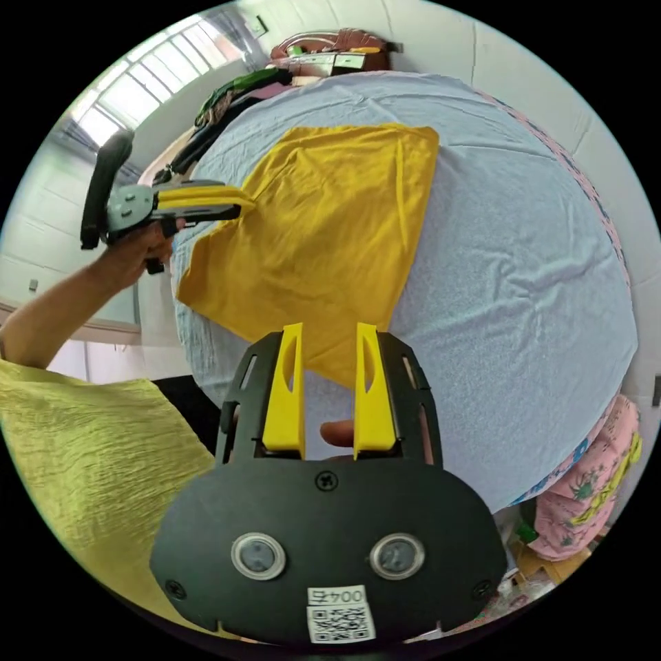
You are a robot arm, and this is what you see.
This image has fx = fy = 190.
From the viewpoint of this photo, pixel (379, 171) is 0.217 meters away.
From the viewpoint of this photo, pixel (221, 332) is 0.260 meters away.
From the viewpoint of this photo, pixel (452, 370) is 0.196 meters away.
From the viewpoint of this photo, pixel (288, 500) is 0.040 meters away.
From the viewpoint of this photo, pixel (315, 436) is 0.223 meters away.
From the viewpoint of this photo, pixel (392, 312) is 0.216 meters away.
